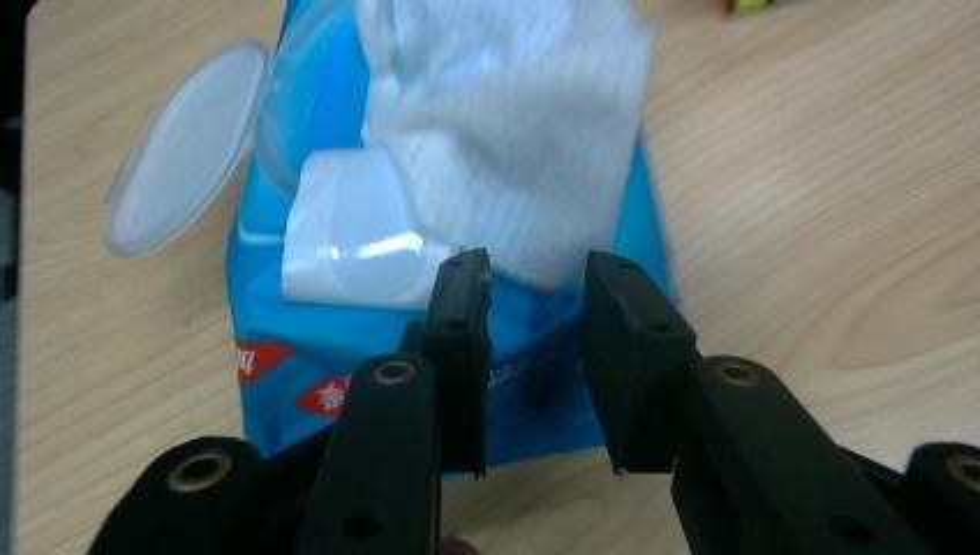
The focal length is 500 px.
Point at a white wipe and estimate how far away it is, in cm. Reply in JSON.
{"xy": [509, 128], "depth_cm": 13.1}
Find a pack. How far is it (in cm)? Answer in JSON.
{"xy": [336, 336], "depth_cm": 11.9}
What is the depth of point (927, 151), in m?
0.170
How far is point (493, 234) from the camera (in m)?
0.120
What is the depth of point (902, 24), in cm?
19.4
